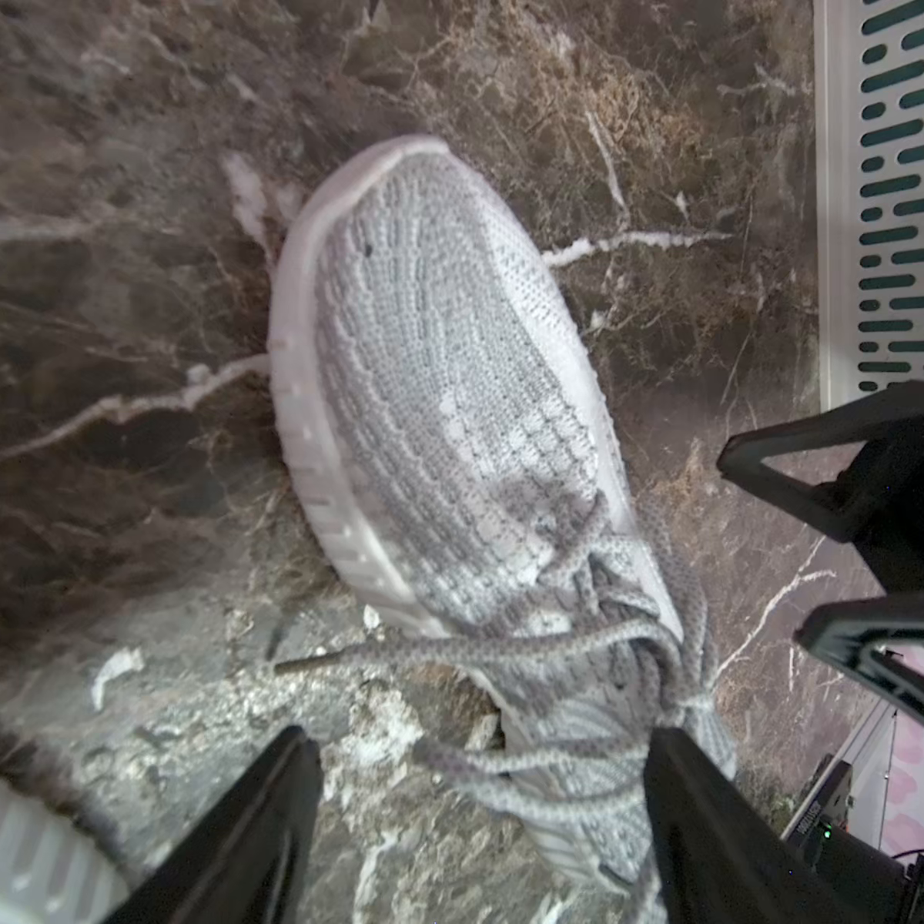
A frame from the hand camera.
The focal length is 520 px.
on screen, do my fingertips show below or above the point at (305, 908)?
Above.
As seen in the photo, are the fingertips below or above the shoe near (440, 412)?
Below.
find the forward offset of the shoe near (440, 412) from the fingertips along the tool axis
48mm.
